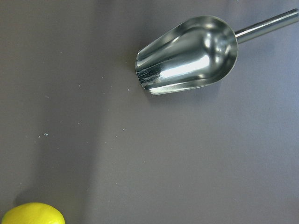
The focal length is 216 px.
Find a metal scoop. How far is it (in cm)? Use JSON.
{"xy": [187, 54], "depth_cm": 31.9}
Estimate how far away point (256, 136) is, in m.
0.360
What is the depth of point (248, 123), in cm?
35.8
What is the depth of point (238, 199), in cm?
36.2
